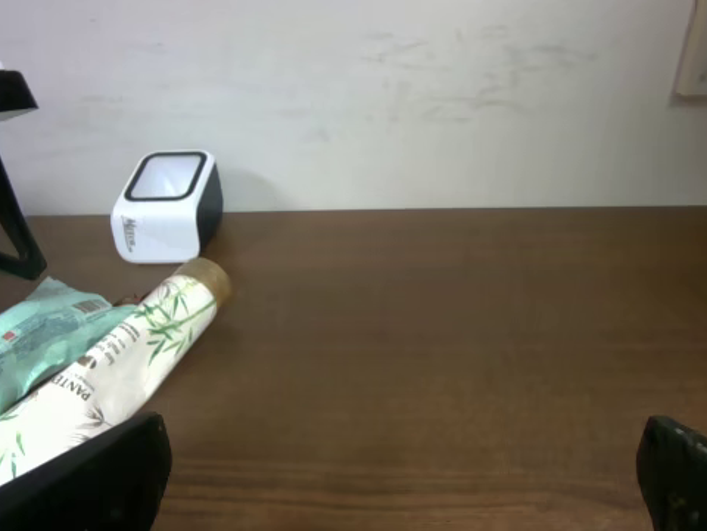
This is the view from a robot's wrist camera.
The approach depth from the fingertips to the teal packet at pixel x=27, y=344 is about 178 millimetres.
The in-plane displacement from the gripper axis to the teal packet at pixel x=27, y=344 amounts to 238 millimetres left and 100 millimetres down.
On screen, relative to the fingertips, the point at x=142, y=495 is lower.
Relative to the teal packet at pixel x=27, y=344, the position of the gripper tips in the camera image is lower.
